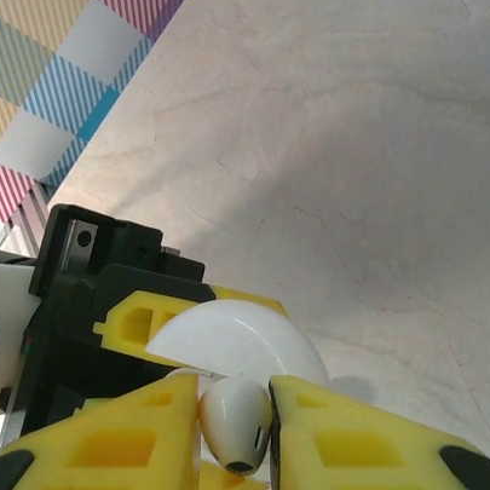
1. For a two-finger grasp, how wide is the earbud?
0.012 meters
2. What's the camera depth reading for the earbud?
0.078 meters
